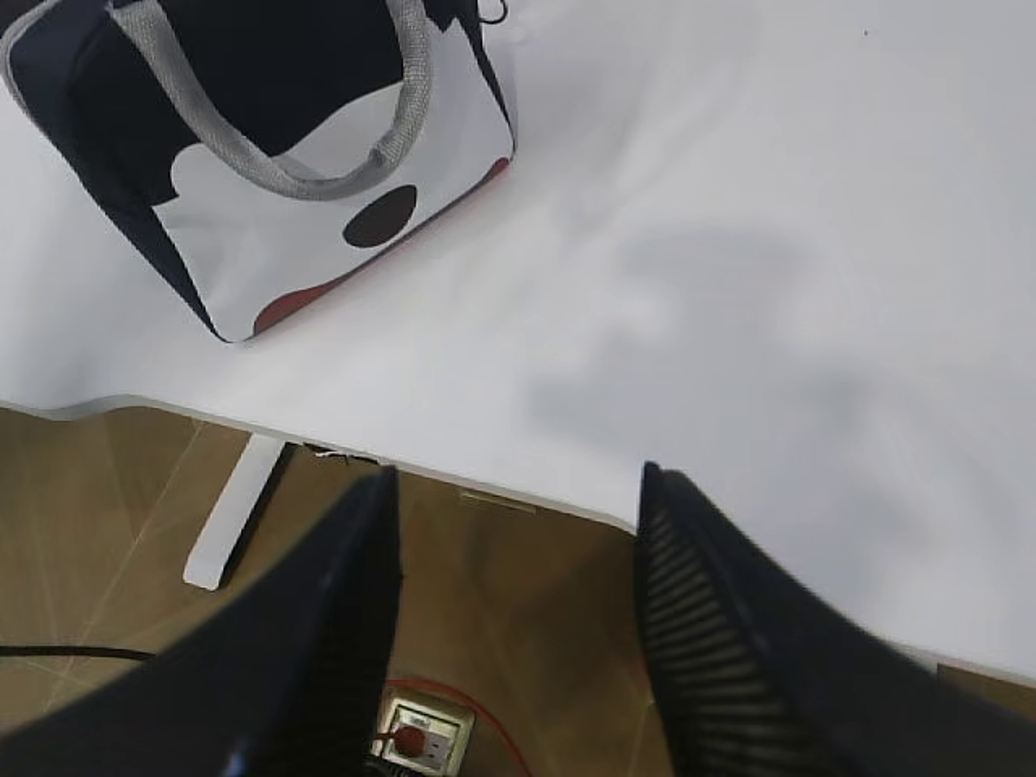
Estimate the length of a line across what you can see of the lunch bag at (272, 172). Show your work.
Actual size ≈ 25.3 cm
Edge pixels: (72, 172), (499, 172)
Size in pixels = 499 − 72 = 427 px
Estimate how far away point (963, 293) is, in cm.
46.2
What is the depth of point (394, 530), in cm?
11.4
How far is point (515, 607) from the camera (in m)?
1.213
